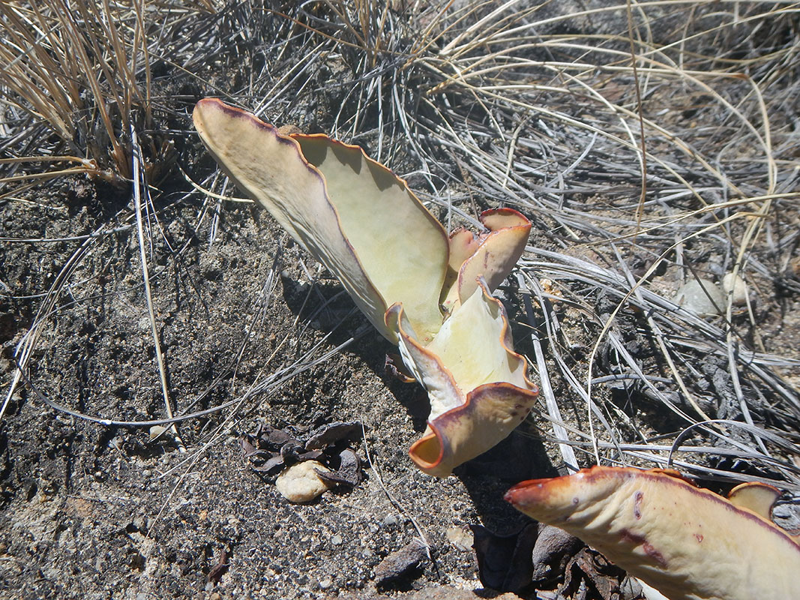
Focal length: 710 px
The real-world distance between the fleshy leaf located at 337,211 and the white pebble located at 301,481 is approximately 0.10 m.
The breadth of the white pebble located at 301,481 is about 0.02 m.
